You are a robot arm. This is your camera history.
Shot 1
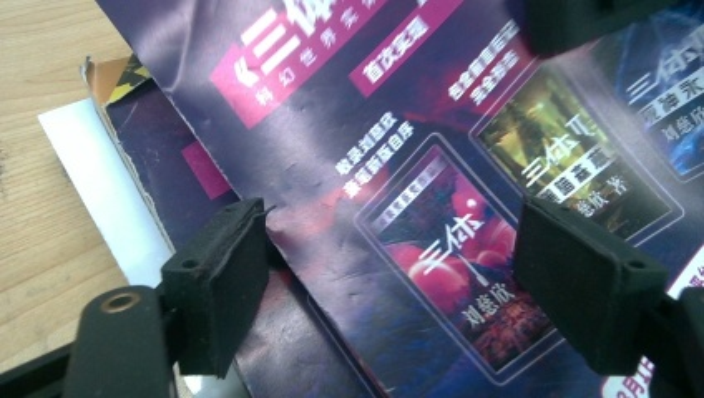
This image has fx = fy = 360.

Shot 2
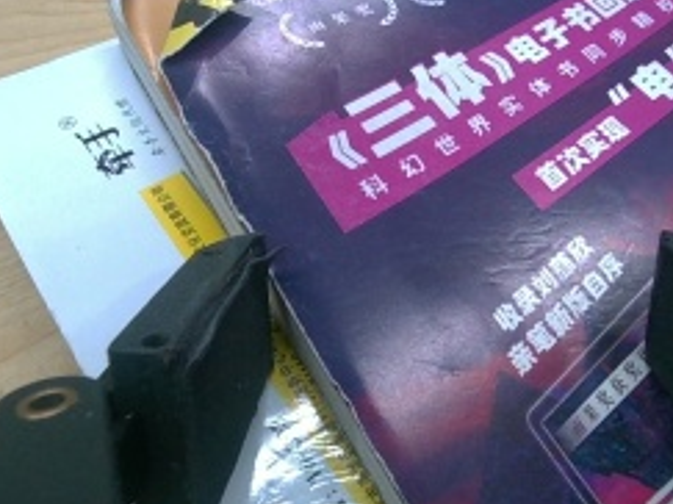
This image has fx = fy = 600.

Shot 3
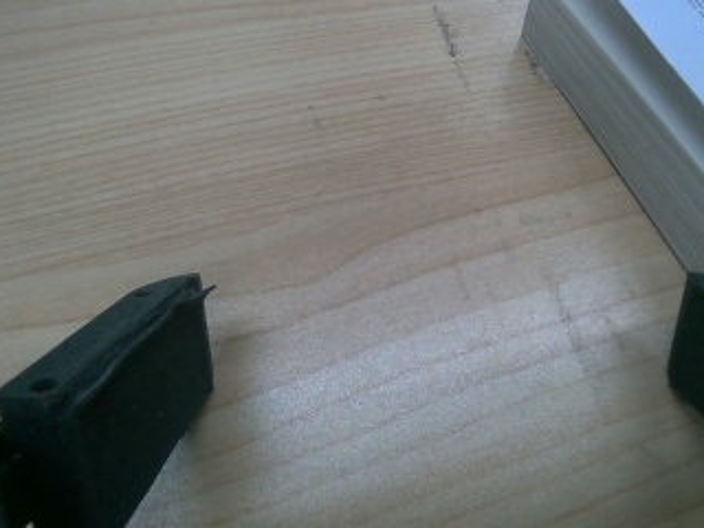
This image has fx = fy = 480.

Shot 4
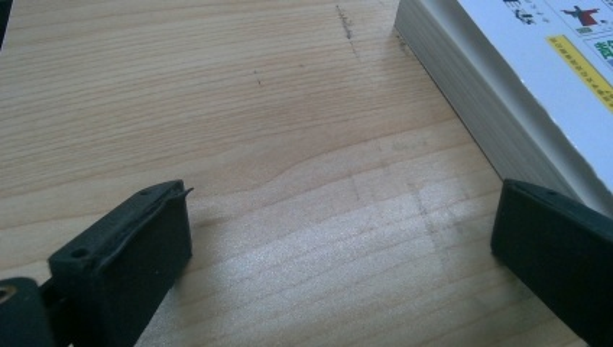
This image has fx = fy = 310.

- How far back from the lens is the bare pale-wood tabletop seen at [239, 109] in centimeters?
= 12.1
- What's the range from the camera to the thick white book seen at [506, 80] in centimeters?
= 9.5
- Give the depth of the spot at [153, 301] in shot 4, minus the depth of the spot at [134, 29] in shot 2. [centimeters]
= -6.2
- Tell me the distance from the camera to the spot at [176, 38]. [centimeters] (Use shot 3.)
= 14.8
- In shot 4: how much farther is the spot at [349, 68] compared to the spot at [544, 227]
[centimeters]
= 5.9
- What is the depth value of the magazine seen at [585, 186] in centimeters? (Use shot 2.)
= 11.2
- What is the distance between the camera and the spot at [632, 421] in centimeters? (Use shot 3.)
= 8.9
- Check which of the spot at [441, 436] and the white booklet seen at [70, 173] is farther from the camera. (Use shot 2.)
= white booklet seen at [70, 173]
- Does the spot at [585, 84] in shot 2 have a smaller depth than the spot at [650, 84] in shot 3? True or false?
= False
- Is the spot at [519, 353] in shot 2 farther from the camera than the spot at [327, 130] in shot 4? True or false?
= False
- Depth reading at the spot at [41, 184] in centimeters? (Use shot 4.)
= 10.8
